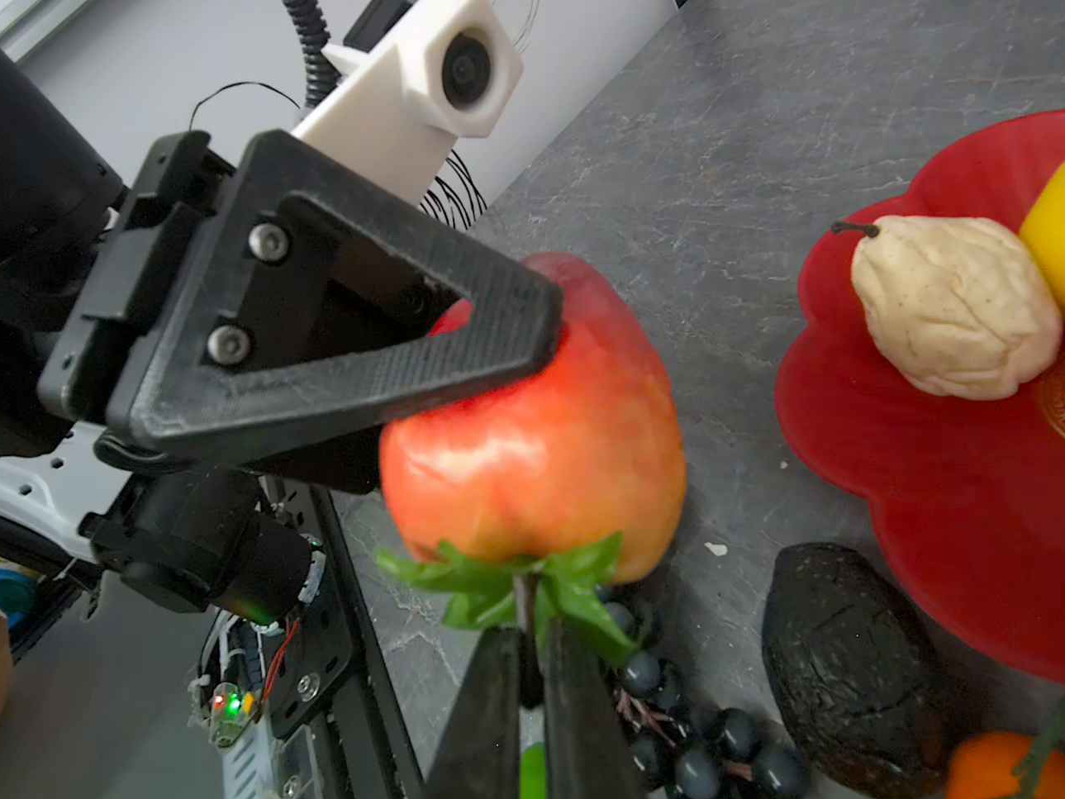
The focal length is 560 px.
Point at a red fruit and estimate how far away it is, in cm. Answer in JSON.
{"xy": [534, 443], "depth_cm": 9.6}
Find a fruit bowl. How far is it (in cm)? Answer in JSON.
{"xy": [996, 571], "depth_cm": 19.6}
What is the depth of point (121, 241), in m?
0.120
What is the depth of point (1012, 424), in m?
0.243
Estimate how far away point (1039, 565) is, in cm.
20.1
